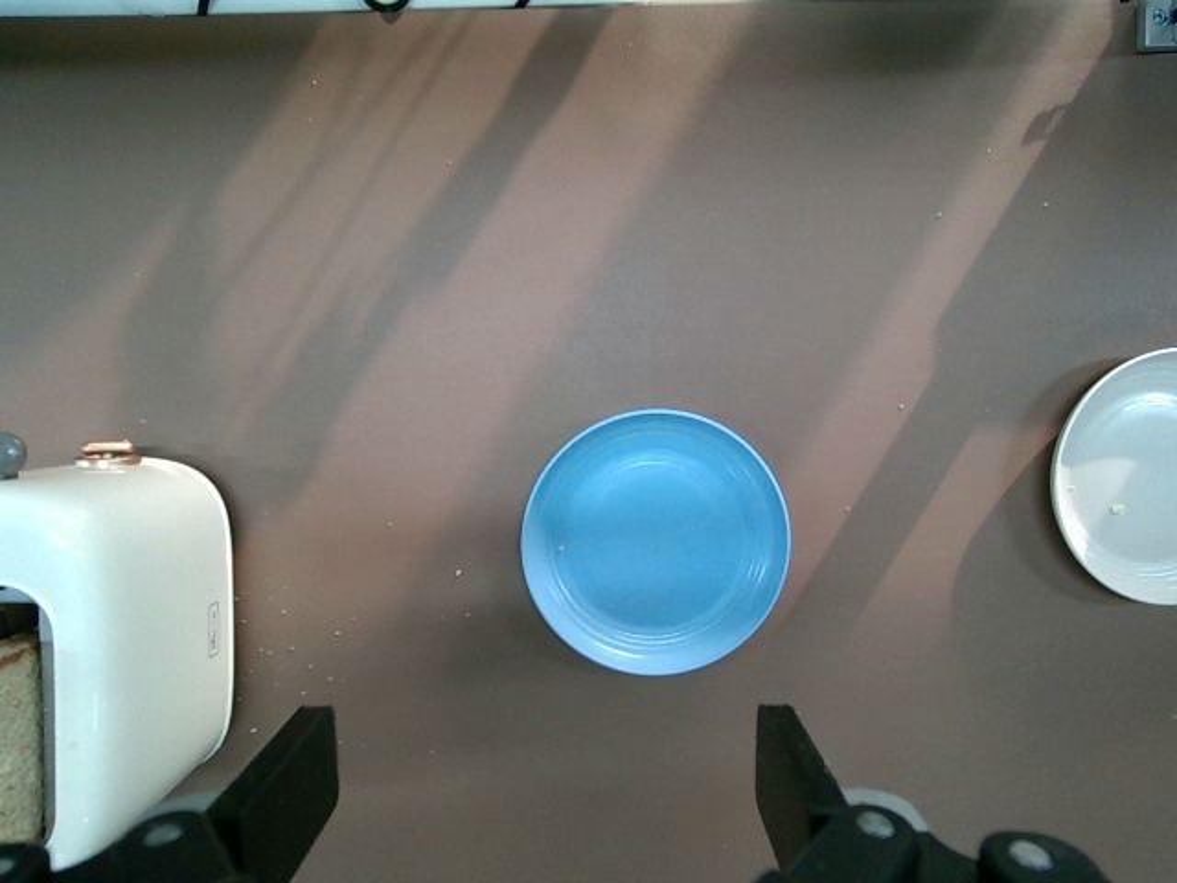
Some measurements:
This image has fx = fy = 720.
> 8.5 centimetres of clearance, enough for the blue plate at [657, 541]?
nope
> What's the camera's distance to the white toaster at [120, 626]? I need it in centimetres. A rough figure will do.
about 39 centimetres
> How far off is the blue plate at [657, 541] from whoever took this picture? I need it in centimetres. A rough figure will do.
about 55 centimetres
